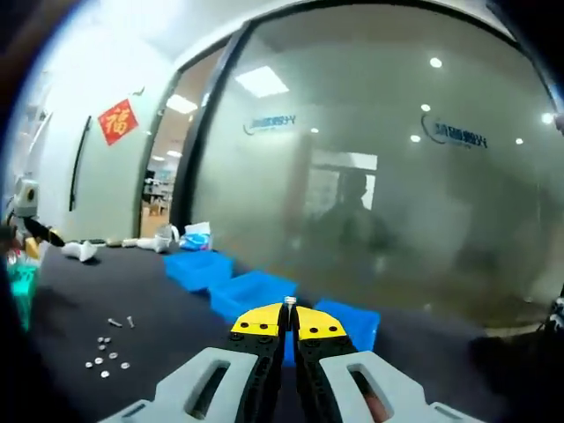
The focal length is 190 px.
Relative to the camera, the spot at pixel (159,128) is deeper than the small screw at (289,301) by 1167 mm.
Between the small screw at (289,301) and the spot at pixel (294,135), the distance is 569 mm.
The spot at pixel (294,135) is at a depth of 579 mm.
The spot at pixel (141,306) lies at roughly 237 mm from the camera.
In camera coordinates, the spot at pixel (275,247) has a depth of 599 mm.
The actual distance between the spot at pixel (275,247) and the spot at pixel (141,306) is close to 436 mm.
The spot at pixel (196,85) is farther from the camera than the spot at pixel (275,114) by 485 mm.
The camera sees the spot at pixel (358,77) at a depth of 474 mm.
